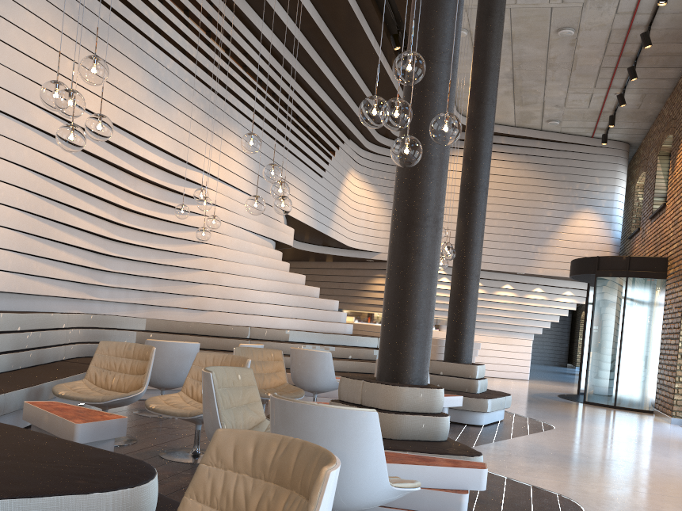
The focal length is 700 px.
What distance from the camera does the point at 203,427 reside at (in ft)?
21.1

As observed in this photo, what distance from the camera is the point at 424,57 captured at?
16.5ft

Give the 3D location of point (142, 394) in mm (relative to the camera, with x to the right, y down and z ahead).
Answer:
(-1560, 1088, 5426)

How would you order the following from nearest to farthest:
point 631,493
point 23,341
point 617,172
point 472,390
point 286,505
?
point 286,505 < point 631,493 < point 23,341 < point 472,390 < point 617,172

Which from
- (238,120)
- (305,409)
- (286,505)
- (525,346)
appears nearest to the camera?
(286,505)

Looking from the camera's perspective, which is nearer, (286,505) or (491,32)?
(286,505)

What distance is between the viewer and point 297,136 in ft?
41.9

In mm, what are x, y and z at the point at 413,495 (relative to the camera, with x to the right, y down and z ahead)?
(389, 1293, 3661)

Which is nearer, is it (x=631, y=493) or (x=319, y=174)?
(x=631, y=493)

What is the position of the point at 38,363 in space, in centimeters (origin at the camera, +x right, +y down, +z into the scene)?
(-301, 108, 693)

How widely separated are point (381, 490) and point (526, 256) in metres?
14.9

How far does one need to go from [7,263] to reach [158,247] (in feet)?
9.86

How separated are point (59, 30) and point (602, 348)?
10311 millimetres

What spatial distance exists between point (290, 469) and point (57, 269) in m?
5.90

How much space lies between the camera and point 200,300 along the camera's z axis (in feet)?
31.1

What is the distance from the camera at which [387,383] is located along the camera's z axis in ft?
15.3

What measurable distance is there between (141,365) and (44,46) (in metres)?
2.89

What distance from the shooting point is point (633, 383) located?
482 inches

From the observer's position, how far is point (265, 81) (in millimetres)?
11202

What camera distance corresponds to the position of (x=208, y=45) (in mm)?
9362

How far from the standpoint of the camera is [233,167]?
33.1 ft

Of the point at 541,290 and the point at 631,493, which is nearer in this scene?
the point at 631,493

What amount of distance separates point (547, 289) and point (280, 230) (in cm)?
885
